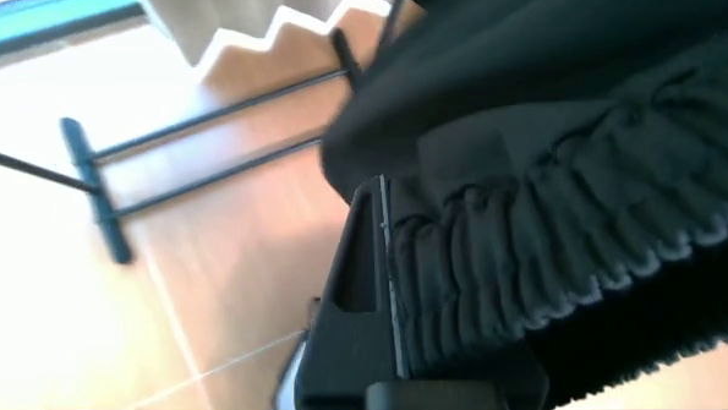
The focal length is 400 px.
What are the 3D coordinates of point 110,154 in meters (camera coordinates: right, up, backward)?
(-0.652, 0.130, -1.026)

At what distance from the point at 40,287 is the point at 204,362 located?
437 millimetres

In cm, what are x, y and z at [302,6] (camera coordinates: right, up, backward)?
(-16.6, 53.6, -108.1)

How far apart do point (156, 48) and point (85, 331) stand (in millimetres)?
749

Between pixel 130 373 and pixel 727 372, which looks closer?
pixel 130 373

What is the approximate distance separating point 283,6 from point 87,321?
956 mm

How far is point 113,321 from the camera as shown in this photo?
0.993 meters

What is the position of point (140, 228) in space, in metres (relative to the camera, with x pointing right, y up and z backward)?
(-0.581, -0.060, -1.034)

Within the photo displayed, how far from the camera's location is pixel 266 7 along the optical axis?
3.266 feet

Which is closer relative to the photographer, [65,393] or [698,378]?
[65,393]

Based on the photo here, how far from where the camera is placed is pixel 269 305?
41.99 inches

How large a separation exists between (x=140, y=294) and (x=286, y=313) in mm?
373

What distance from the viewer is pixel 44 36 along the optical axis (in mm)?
998

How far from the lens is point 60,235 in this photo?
1.000 m

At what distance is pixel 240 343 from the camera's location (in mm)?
1040

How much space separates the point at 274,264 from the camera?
1.085m

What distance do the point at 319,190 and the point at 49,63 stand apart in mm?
759

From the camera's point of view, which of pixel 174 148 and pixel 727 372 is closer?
pixel 174 148

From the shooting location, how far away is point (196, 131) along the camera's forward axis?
107.8 centimetres

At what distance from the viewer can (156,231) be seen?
3.412 feet

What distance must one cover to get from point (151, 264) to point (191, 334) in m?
0.208
